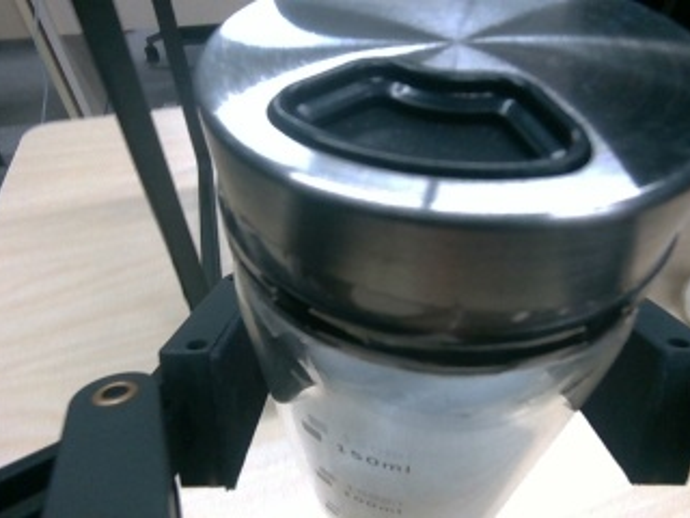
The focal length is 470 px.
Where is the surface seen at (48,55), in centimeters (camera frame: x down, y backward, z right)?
(-57.8, -138.1, -83.8)

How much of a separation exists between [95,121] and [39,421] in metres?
0.314

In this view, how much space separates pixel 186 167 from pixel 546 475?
0.349m

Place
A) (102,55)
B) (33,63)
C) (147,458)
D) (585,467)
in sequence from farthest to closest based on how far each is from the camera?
(33,63)
(585,467)
(102,55)
(147,458)

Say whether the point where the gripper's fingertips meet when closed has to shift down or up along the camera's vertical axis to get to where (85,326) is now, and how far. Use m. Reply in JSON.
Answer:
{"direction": "down", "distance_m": 0.033}

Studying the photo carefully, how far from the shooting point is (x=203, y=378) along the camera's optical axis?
2.79 inches

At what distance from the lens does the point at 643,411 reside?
71 millimetres

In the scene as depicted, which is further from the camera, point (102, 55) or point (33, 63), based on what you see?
point (33, 63)

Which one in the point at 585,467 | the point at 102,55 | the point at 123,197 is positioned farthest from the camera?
the point at 123,197

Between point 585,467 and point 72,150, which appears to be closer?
point 585,467

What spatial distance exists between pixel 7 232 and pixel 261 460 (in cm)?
26.3

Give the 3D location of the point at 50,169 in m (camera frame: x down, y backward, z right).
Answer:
(-0.075, -0.407, -0.245)

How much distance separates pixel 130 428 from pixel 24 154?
17.85 inches

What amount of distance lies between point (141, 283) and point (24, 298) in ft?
0.227

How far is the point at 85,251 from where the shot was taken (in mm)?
337

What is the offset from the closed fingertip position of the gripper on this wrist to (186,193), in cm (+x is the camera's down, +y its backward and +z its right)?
(-6.0, -26.8, -14.2)

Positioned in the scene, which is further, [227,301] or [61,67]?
[61,67]

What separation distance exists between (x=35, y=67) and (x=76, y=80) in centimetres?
68.4

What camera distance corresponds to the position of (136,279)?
1.038 ft

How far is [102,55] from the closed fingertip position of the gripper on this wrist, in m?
0.101

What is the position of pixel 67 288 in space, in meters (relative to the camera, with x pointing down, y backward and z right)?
(0.019, -0.313, -0.178)

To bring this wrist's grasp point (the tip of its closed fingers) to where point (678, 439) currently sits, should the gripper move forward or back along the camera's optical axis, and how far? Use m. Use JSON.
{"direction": "back", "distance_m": 0.043}

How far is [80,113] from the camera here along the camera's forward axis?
152.5 centimetres

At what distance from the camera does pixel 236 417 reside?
0.257 ft

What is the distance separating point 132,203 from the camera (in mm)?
374

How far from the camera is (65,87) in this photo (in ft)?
4.780

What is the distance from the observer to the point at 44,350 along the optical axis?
0.916 feet
